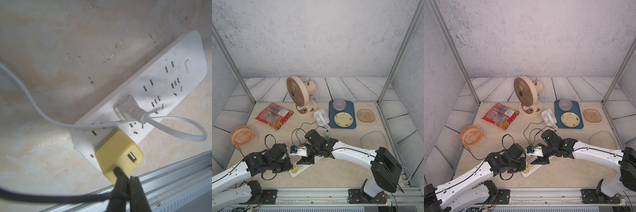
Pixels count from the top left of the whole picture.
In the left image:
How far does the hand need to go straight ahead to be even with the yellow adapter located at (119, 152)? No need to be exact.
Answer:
1 inch.
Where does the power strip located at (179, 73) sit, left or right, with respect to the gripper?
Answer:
Right.
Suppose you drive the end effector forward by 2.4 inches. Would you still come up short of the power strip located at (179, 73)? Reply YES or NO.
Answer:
YES.
